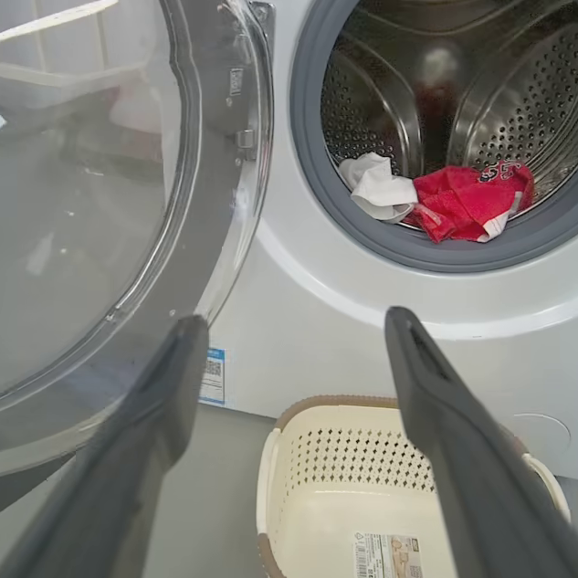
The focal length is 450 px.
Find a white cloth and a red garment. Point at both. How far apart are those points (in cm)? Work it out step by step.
White cloth: at (384, 195), depth ≈ 49.4 cm
Red garment: at (469, 200), depth ≈ 48.0 cm
Difference in the image plane ≈ 9.0 cm
Depth difference = 49.4 − 48.0 = 1.4 cm
Straight-line distance = √(difference in the image plane² + depth difference²) = √(9.0² + 1.4²) = 9.1 cm
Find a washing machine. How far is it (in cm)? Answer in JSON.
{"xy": [311, 24], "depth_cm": 36.7}
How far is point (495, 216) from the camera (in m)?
0.46
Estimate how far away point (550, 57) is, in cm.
59.5
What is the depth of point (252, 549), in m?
0.47
